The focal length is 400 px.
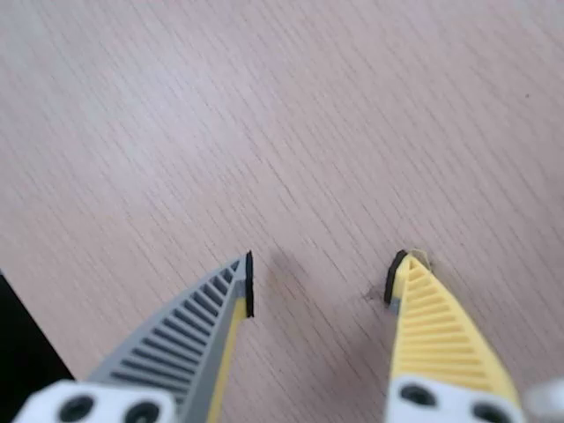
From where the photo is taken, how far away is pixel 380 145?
11.7cm

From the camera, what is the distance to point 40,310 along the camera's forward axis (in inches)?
5.65

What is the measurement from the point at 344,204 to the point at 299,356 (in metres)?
0.052

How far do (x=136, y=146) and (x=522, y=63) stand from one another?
115mm

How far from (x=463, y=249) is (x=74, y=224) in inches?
4.90

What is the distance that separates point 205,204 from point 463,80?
8.3 cm

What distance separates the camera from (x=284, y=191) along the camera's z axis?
0.405ft

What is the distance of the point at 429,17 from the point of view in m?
0.110

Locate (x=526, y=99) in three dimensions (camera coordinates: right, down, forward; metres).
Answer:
(0.069, -0.029, 0.110)

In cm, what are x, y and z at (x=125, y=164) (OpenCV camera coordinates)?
(-4.8, -1.4, 13.0)

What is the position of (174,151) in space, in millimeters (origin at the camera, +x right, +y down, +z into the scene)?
(-31, -17, 127)

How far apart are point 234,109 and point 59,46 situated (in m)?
0.061

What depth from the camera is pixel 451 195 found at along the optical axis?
4.57 inches

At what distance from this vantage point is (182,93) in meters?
0.124

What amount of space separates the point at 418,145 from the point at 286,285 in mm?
58

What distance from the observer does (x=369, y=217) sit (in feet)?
0.396

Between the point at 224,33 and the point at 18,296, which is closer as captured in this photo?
the point at 224,33

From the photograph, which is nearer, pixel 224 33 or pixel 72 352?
pixel 224 33

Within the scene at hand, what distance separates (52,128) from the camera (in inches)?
5.22

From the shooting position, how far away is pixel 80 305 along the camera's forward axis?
140mm
